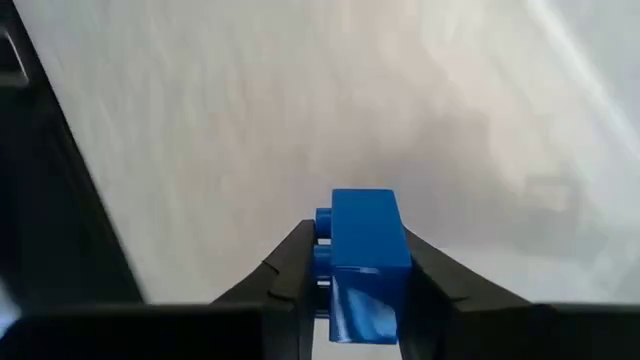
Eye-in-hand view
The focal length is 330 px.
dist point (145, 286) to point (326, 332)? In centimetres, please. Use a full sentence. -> A string stretched from point (145, 286) to point (326, 332) would measure 13.3 cm.
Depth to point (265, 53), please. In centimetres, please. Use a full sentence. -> Seen from the camera, point (265, 53) lies at a depth of 16.7 cm.
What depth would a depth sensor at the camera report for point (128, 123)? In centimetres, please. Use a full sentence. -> In camera coordinates, point (128, 123) has a depth of 21.0 cm.
